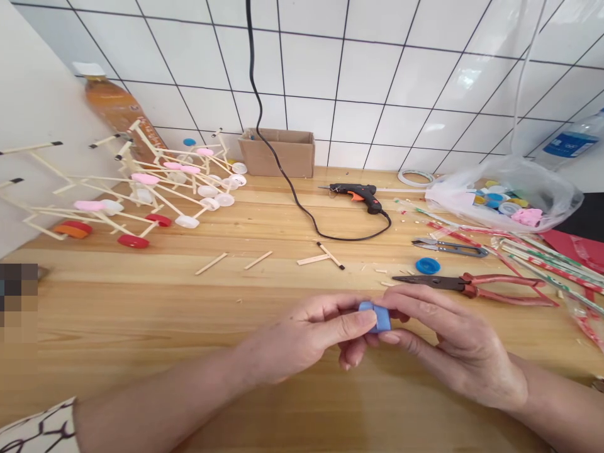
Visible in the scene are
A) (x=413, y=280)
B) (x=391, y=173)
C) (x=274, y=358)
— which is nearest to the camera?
(x=274, y=358)

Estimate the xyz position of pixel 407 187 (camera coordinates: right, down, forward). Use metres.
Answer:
(0.255, -0.126, 0.440)

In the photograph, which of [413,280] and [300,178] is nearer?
[413,280]

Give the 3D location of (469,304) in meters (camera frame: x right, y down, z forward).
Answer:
(0.223, 0.137, 0.233)

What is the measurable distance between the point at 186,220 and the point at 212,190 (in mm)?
99

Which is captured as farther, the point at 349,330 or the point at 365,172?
the point at 365,172

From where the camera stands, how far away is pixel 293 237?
0.33m

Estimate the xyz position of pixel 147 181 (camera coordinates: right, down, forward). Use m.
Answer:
(-0.214, -0.085, 0.310)

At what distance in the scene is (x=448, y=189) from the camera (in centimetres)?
38.8

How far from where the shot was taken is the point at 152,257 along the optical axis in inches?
12.28

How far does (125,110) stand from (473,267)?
65.6cm

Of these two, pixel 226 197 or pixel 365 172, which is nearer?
pixel 226 197

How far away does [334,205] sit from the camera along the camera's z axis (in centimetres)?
39.3

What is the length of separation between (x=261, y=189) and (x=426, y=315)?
0.41m

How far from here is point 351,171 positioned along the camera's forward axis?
50.0cm

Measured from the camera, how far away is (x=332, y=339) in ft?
0.48

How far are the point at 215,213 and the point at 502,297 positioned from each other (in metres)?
0.47

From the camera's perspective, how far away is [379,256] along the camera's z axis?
29.5 cm

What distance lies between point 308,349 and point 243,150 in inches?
17.09

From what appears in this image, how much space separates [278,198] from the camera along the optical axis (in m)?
0.41

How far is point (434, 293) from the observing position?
0.15m

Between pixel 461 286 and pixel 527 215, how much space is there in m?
0.27

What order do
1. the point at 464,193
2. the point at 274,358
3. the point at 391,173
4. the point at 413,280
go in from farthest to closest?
the point at 391,173
the point at 464,193
the point at 413,280
the point at 274,358
